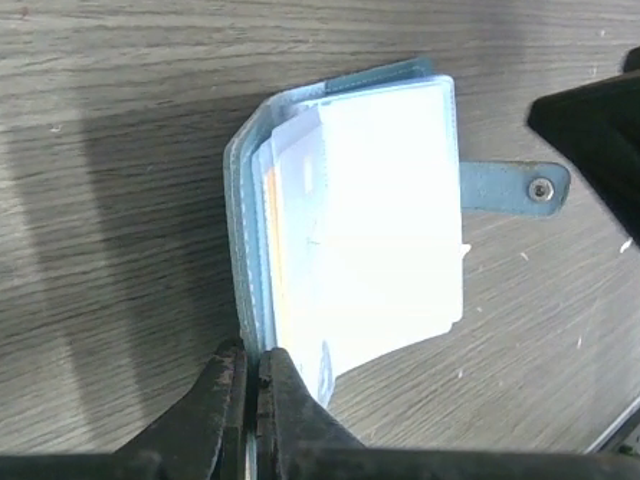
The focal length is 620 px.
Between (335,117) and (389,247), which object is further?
(389,247)

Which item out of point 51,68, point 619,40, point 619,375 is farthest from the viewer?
point 619,375

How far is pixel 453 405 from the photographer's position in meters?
0.312

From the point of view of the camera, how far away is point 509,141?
311 millimetres

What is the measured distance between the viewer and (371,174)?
211 mm

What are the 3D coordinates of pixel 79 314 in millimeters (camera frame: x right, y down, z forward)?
(-61, 19, 152)

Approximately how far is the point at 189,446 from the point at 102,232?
88mm

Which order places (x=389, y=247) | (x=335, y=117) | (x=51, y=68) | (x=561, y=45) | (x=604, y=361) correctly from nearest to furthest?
(x=51, y=68), (x=335, y=117), (x=389, y=247), (x=561, y=45), (x=604, y=361)

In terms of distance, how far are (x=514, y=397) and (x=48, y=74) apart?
31.3 cm

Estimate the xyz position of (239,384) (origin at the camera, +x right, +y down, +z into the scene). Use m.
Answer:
(-0.015, 0.026, 0.111)

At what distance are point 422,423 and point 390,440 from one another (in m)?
0.025

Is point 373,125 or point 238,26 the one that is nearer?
point 238,26

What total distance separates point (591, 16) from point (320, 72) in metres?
0.220

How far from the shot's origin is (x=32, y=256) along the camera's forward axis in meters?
0.141

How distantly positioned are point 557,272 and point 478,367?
0.094 m

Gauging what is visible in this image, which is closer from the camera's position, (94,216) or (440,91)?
(94,216)

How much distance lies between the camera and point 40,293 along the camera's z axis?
0.144 m

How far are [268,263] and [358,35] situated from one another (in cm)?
11.2

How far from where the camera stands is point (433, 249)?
234 mm

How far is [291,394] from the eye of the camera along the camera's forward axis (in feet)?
0.342

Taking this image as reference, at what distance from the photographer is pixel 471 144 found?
28.4 cm

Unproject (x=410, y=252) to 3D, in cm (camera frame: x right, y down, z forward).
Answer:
(3.2, 0.5, 22.9)

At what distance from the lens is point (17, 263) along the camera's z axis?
0.456 ft
